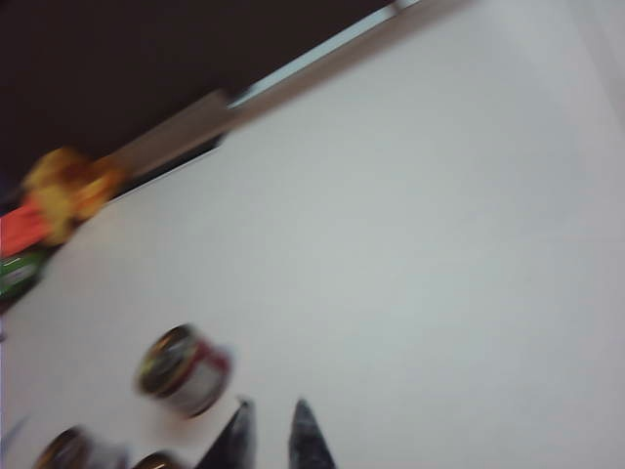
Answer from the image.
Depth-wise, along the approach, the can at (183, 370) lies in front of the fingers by 0.14 metres.
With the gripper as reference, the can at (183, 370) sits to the left.
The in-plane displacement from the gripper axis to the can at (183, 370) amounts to 0.08 metres to the left and 0.15 metres down.
